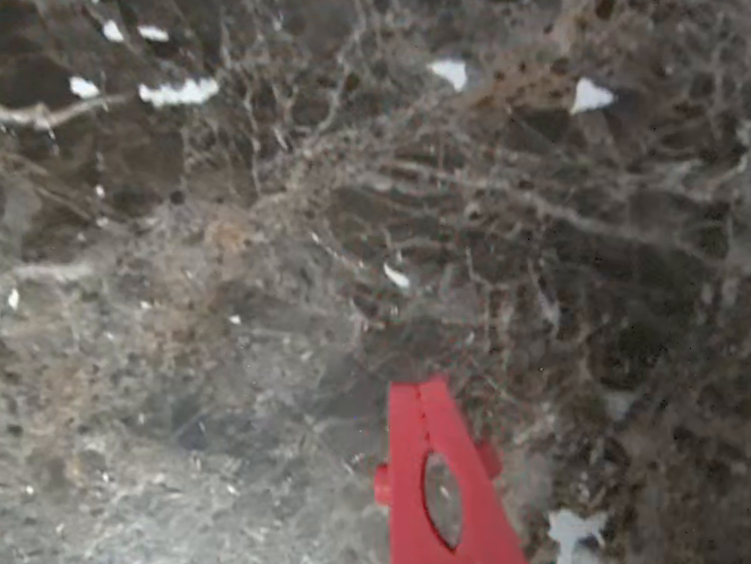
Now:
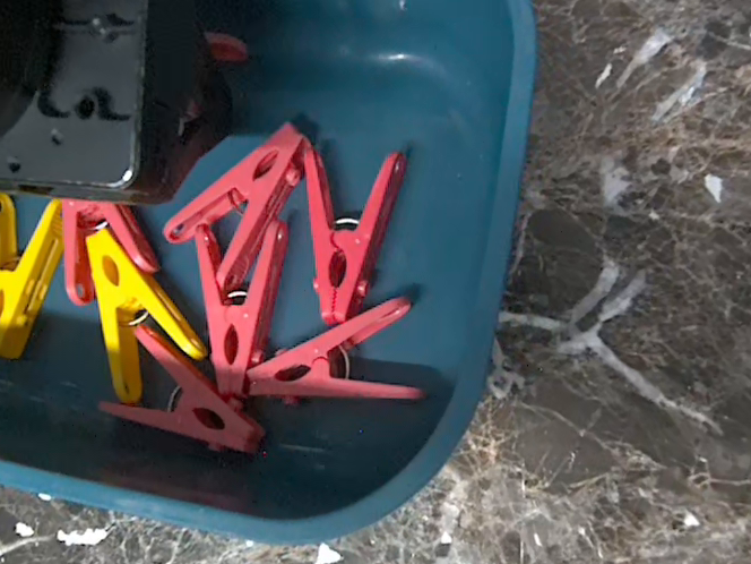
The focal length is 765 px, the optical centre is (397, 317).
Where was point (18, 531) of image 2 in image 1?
[74, 90]
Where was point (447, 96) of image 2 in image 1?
out of view
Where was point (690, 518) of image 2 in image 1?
out of view
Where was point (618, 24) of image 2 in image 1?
out of view
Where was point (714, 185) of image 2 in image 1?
out of view
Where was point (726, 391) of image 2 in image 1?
out of view
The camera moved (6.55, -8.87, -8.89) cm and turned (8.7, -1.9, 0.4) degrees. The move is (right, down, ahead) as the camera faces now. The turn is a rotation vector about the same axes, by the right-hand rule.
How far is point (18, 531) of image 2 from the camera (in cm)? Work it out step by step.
Same point in image 1: (74, 90)
Lens distortion: small, but non-square pixels can throw off triangulation
Depth by eye ≈ 26.4 cm
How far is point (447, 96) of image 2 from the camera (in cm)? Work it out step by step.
Same point in image 1: out of view, so can't triangulate
Depth by eye ≈ 25.7 cm
